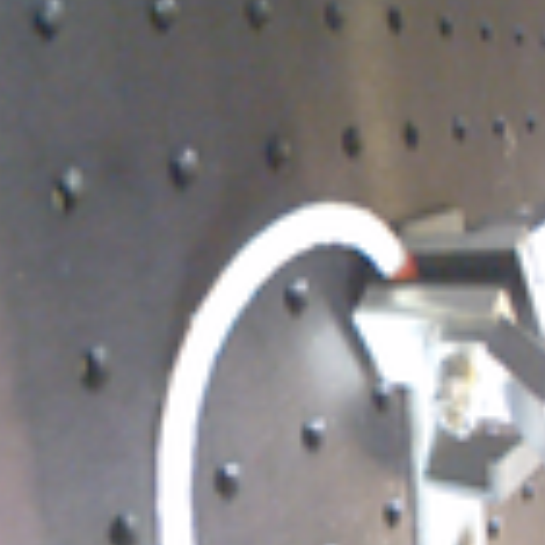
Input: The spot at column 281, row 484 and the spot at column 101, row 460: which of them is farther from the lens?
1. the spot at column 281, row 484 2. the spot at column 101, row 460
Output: 1
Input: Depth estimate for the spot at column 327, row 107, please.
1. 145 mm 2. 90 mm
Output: 1
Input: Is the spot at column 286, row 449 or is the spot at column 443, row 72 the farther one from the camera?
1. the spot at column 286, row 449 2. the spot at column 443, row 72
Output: 2
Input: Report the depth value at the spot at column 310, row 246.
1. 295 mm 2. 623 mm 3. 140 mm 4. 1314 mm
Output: 3
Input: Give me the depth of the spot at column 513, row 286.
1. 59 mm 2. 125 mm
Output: 2
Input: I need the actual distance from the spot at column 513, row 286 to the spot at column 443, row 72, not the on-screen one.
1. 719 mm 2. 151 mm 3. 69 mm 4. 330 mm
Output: 3
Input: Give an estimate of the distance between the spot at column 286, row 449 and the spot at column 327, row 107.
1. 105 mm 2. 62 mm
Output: 2
